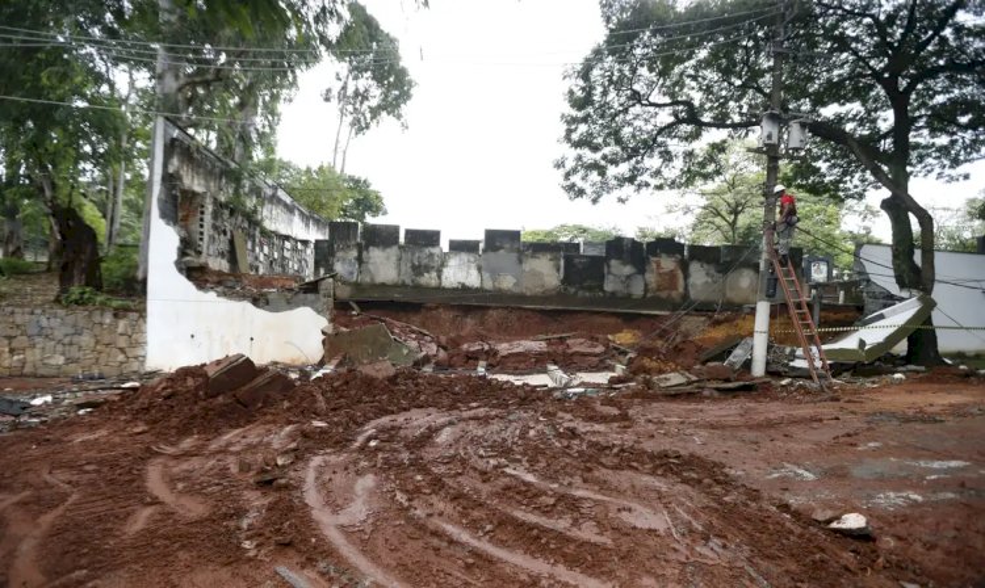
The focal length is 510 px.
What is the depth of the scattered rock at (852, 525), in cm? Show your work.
Endpoints: (827, 526), (871, 530)
Real size ≈ 28.9 cm
Size in pixels = √((871 − 827)² + (530 − 526)²) = 44 px
Distance from the camera = focal length × real size / size in pixels = 510 × 28.9 / 44 = 335.0 cm
